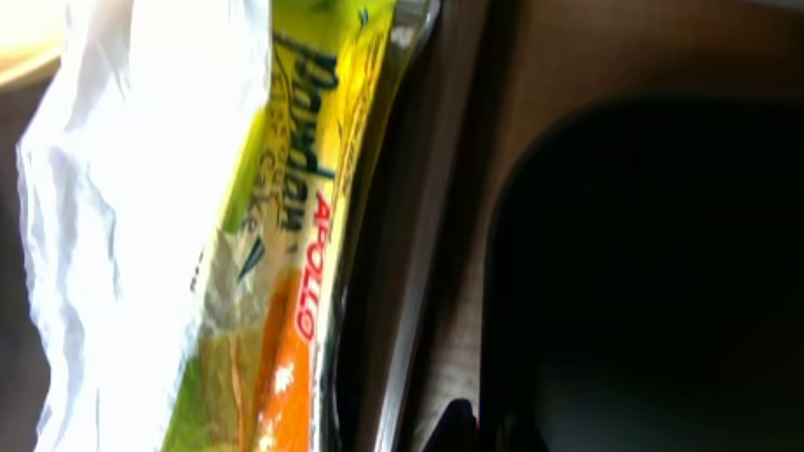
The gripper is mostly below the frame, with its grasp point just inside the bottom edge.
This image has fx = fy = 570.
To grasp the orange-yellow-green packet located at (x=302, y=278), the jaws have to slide left.
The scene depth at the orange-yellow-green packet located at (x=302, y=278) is 11.6 cm.
